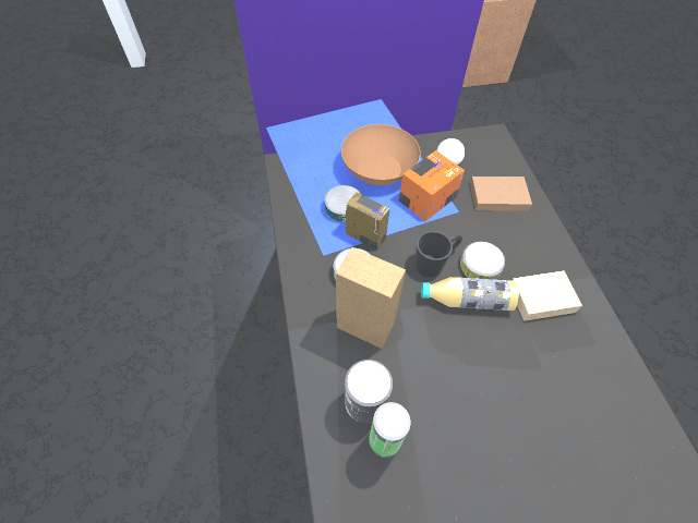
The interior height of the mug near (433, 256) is 71 mm.
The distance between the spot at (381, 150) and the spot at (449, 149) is 170 mm.
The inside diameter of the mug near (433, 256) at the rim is 63 mm.
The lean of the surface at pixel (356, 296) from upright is 0°.
